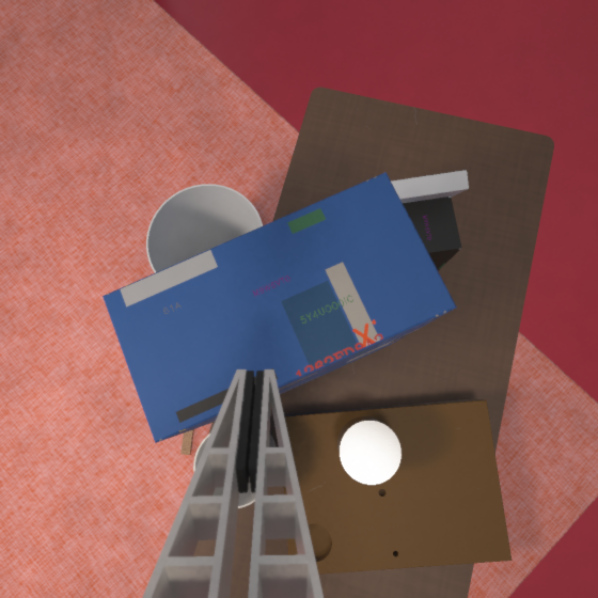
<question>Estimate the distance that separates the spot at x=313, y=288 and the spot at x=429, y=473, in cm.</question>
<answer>24 centimeters</answer>
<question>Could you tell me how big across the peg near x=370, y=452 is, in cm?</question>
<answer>5 centimeters</answer>
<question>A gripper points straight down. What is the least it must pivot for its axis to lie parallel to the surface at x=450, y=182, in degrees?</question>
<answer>75 degrees</answer>
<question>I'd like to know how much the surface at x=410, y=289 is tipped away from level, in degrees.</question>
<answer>0 degrees</answer>
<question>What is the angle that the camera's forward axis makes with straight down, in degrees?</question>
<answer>11 degrees</answer>
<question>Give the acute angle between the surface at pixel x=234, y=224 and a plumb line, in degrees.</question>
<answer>6 degrees</answer>
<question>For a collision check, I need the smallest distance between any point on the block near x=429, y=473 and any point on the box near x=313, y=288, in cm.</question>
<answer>2 centimeters</answer>
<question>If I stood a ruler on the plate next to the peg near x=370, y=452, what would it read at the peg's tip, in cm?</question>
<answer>4 centimeters</answer>
